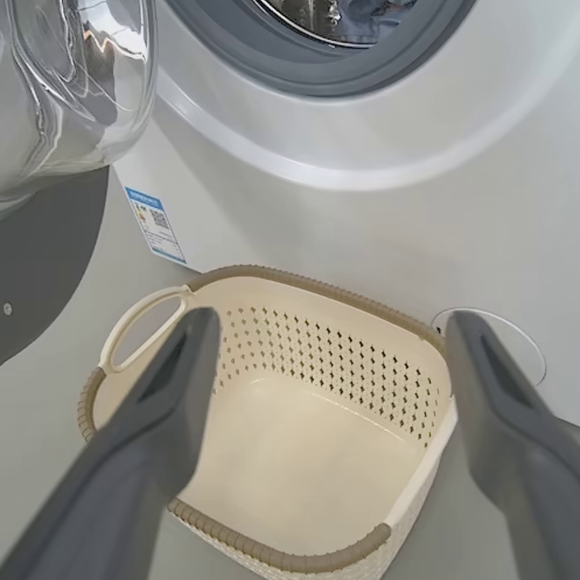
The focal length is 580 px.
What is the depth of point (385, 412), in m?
0.533
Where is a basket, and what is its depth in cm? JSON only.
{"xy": [333, 404], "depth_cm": 56.9}
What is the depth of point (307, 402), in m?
0.575
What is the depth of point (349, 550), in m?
0.332
